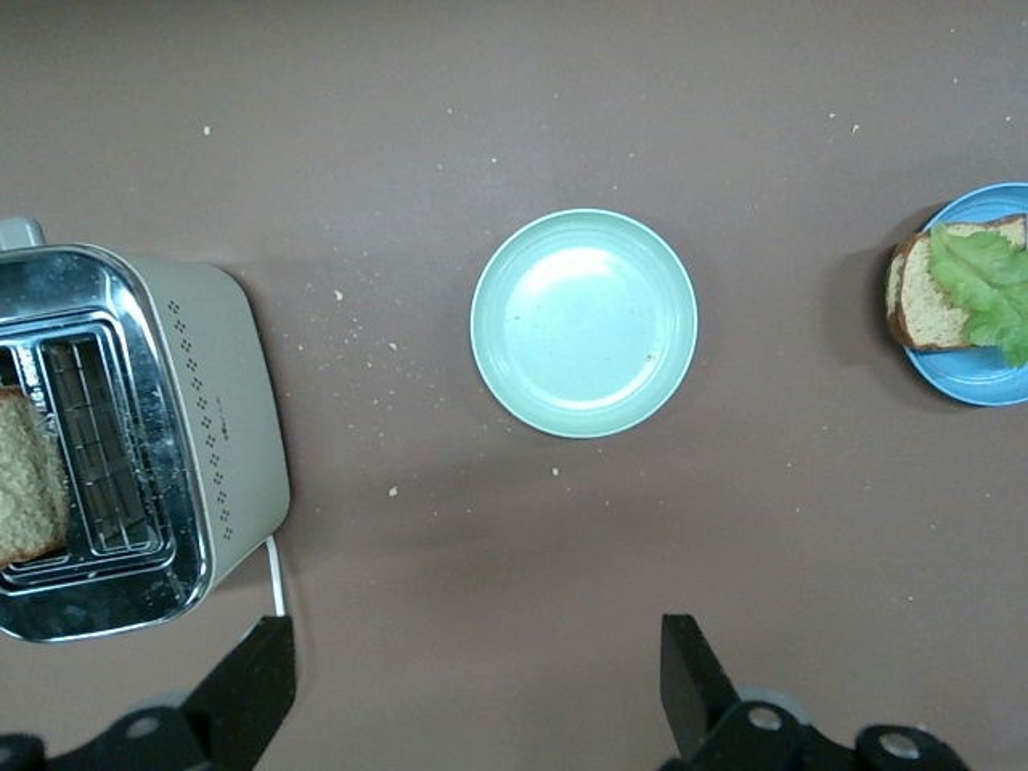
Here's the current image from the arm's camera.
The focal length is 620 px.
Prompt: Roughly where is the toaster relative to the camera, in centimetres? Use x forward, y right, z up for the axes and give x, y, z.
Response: [37.7, -23.5, 2.4]

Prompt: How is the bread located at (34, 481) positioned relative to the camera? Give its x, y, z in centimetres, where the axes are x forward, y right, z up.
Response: [39.0, -30.7, -5.6]

